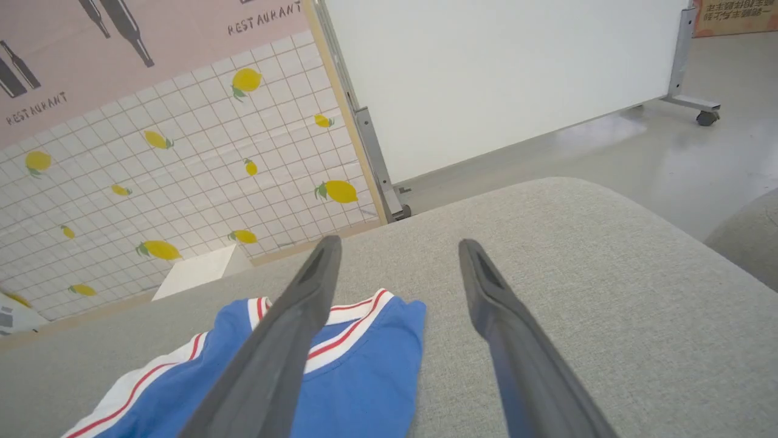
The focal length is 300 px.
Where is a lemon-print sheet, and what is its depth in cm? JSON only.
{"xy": [209, 165], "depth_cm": 80.0}
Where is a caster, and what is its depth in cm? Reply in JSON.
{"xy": [706, 119], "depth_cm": 101.5}
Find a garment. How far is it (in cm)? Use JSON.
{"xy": [357, 390], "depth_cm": 22.5}
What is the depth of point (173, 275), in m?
0.895
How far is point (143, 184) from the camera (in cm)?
79.8
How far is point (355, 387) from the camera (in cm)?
22.7
